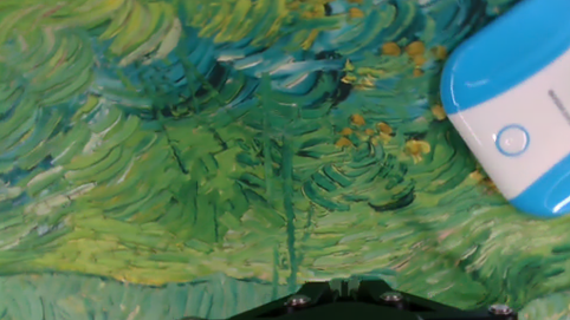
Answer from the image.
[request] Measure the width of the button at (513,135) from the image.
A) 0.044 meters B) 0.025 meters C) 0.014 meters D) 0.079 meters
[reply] B
